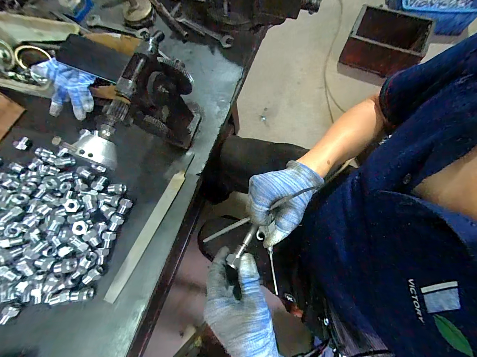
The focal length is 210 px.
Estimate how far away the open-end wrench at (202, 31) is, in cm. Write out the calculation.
Opposite edges: (181, 16), (232, 45)
True span across the view ≈ 14.4 cm
Span in pixels = √((232 − 181)² + (45 − 16)²) = 59 px
Depth = focal length × true span ÷ span in pixels = 210 × 14.4 ÷ 59 = 51.3 cm
